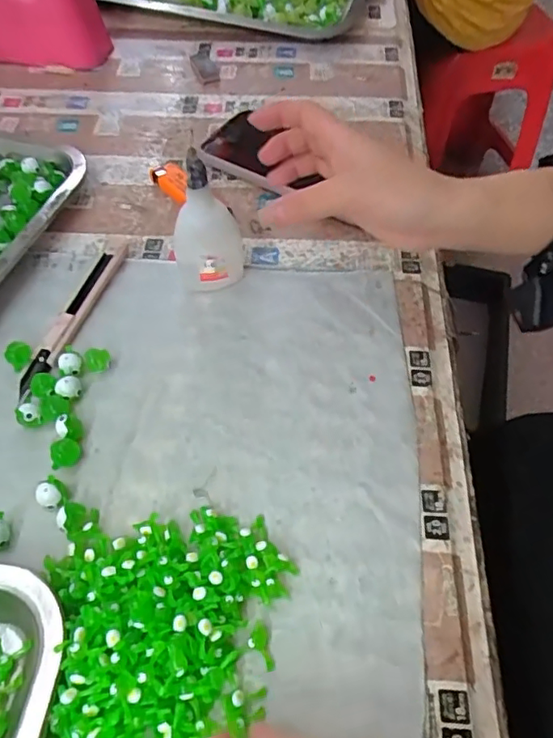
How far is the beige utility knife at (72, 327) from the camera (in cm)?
37.9
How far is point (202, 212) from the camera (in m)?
0.35
